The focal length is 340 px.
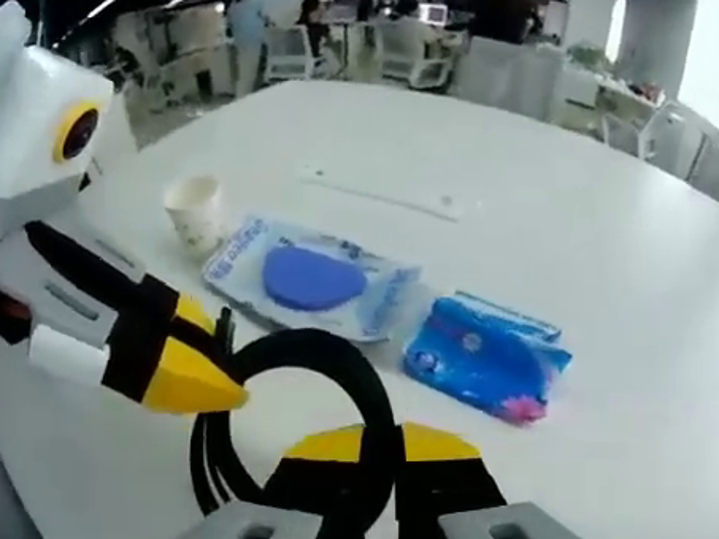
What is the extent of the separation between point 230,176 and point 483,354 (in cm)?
46.2

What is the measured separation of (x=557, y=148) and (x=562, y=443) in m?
0.66

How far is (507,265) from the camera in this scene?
1.173 feet

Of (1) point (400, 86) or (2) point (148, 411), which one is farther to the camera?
(1) point (400, 86)

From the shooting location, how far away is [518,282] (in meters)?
0.34

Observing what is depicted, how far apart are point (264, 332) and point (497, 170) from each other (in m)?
0.46

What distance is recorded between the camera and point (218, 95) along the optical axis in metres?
3.74

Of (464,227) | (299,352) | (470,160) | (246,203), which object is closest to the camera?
(299,352)

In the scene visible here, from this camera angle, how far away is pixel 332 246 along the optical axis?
376 millimetres

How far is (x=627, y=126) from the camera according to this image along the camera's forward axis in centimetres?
169.7

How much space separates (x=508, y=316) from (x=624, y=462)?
0.614 ft

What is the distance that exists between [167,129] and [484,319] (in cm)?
381.5

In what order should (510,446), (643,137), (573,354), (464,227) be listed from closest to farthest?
(510,446), (573,354), (464,227), (643,137)

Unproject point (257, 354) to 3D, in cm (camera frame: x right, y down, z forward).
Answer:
(-4.7, 3.9, 14.8)

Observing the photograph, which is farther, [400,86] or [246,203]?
[400,86]

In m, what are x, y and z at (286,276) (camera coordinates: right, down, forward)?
(-0.072, 0.007, 0.328)

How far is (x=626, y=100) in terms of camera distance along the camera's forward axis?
206.8 centimetres

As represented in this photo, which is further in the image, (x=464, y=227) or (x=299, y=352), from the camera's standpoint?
(x=464, y=227)

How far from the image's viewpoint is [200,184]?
350mm

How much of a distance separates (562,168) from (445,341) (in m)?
0.50

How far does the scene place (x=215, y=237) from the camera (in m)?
0.35

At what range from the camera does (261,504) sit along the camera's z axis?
0.06 metres

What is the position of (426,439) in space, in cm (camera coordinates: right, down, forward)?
(1.9, 5.1, 8.9)
